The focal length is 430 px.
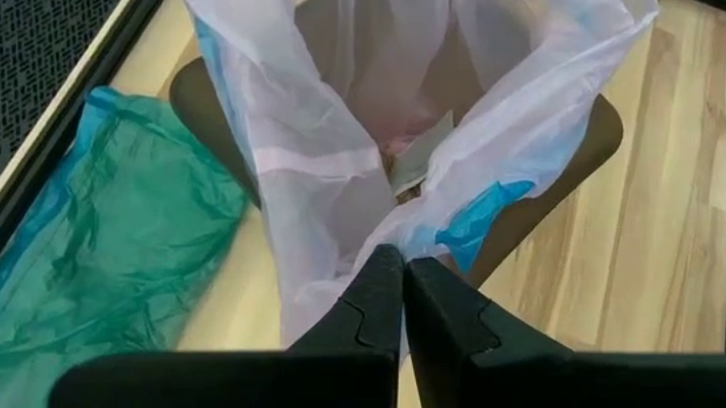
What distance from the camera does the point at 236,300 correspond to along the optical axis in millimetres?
421

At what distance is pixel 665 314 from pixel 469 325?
1.687 ft

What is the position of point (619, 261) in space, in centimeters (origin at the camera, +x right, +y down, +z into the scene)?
(28.5, 6.4, 47.3)

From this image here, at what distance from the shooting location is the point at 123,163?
1.421 ft

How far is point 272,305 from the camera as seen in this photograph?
42.3cm

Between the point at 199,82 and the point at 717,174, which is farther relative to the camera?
the point at 717,174

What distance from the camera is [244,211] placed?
434 millimetres

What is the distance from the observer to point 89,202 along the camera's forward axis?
1.380 ft

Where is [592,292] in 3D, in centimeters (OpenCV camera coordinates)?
(24.8, 9.5, 46.1)

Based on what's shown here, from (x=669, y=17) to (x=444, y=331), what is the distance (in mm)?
701

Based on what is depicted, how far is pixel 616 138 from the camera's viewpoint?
24.4 cm

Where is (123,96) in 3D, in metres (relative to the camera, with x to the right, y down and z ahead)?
(-0.248, -0.112, 0.442)

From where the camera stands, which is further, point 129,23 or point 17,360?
point 129,23

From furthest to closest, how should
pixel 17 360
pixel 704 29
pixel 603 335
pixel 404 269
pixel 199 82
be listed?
pixel 704 29
pixel 603 335
pixel 17 360
pixel 199 82
pixel 404 269

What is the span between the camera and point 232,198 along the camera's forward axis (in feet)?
1.40

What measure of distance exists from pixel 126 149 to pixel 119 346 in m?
0.19

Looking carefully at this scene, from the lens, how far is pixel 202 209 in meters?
0.42

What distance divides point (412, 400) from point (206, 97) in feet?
1.11

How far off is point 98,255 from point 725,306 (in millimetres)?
661

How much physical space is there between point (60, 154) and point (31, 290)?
139 mm

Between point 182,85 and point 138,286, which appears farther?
point 138,286

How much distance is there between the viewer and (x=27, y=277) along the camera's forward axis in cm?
38.1

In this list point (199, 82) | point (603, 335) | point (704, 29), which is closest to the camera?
point (199, 82)
